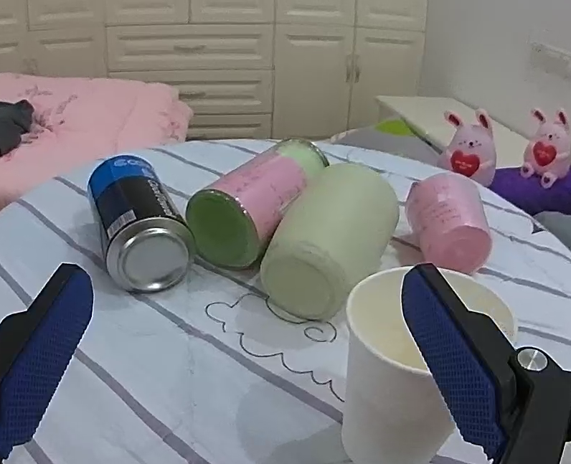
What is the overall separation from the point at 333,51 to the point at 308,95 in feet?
0.81

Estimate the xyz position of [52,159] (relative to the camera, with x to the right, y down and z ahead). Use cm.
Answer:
(-51.8, -14.7, 88.2)

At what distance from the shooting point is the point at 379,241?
308mm

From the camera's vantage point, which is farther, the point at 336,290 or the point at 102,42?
the point at 102,42

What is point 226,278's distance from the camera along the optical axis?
32.7cm

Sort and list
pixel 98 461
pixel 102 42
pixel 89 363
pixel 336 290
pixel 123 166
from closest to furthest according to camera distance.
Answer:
pixel 98 461
pixel 89 363
pixel 336 290
pixel 123 166
pixel 102 42

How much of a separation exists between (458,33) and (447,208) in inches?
69.92

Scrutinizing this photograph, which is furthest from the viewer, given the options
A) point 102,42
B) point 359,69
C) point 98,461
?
point 359,69

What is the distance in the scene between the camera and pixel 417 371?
5.67 inches

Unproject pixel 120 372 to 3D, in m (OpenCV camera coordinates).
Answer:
(-0.092, 0.085, 0.235)

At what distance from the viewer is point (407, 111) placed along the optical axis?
164.4 centimetres

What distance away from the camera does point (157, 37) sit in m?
1.81

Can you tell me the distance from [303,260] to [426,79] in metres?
2.10

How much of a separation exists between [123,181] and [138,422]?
0.18 meters

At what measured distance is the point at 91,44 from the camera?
1.77 m

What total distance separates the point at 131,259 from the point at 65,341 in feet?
0.64

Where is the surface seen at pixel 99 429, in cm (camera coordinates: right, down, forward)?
(-9.1, 10.6, 19.8)

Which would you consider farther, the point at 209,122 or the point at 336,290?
the point at 209,122

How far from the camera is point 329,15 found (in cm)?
190.1

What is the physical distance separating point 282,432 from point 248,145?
0.41 meters

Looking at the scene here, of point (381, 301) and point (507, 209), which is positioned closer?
point (381, 301)

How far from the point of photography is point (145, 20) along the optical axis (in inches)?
69.45

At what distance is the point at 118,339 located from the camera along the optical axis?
25.9 centimetres
